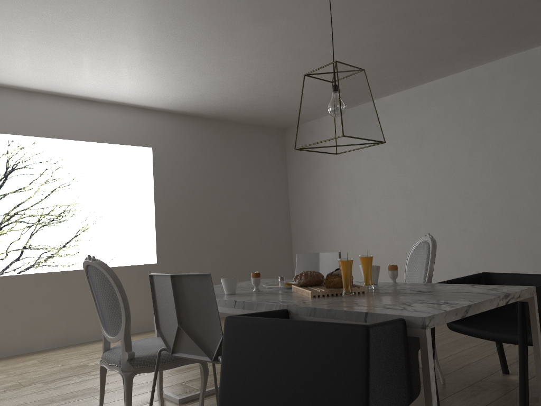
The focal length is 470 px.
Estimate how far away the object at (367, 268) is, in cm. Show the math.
Edge pixels: (366, 253), (367, 287)
True span ≈ 16.8 cm
Span in the image = √((367 - 366)² + (287 - 253)²) = 34 px
Depth = focal length · true span / span in the image = 470 · 16.8 / 34 = 232.2 cm
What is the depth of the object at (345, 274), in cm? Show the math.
Edge pixels: (347, 257), (352, 295)
True span ≈ 16.6 cm
Span in the image = √((352 - 347)² + (295 - 257)²) = 38 px
Depth = focal length · true span / span in the image = 470 · 16.6 / 38 = 205.3 cm
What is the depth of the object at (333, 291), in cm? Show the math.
Edge pixels: (293, 291), (365, 291)
True span ≈ 35.1 cm
Span in the image = 365 - 293 = 72 px
Depth = focal length · true span / span in the image = 470 · 35.1 / 72 = 229.1 cm
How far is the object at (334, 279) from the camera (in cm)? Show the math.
Edge pixels: (337, 268), (337, 288)
True span ≈ 9.2 cm
Span in the image = 288 - 268 = 20 px
Depth = focal length · true span / span in the image = 470 · 9.2 / 20 = 216.2 cm
